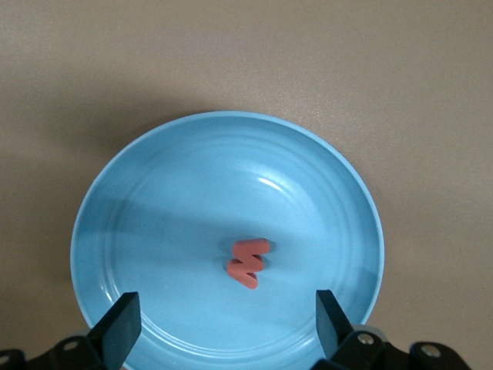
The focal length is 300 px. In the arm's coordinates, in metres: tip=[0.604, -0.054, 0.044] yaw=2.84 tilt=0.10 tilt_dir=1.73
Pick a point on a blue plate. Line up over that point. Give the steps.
Blue plate: pixel (208, 181)
Where the gripper would land: (228, 264)
Offset right in the picture ≈ -0.012 m
Offset up in the picture ≈ 0.056 m
Picture right, in the arm's axes = (cos(yaw), sin(yaw)) = (cos(2.84), sin(2.84)) = (-0.955, 0.297)
Picture up, in the arm's axes = (-sin(yaw), cos(yaw)) = (-0.297, -0.955)
Move = offset right × picture right + offset up × picture up = -0.012 × (-0.955, 0.297) + 0.056 × (-0.297, -0.955) = (-0.005, -0.057) m
New position = tip + move = (0.604, -0.054) + (-0.005, -0.057) = (0.599, -0.111) m
Distance to move = √((-0.005)² + (-0.057)²) = 0.057 m
Lined up before the move (within 0.02 m)? 0.057 ≥ 0.02, so no
